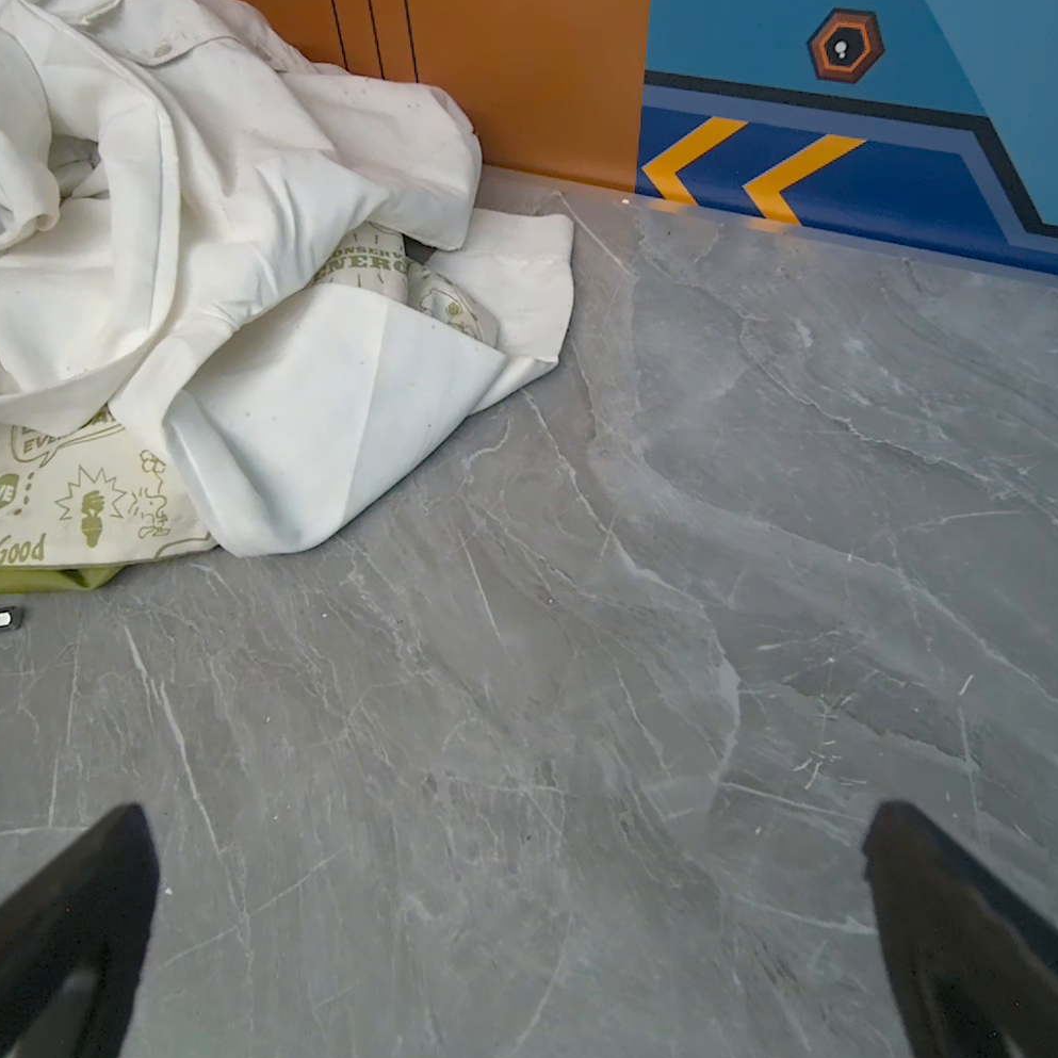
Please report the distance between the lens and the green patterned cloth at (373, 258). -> 43.5cm
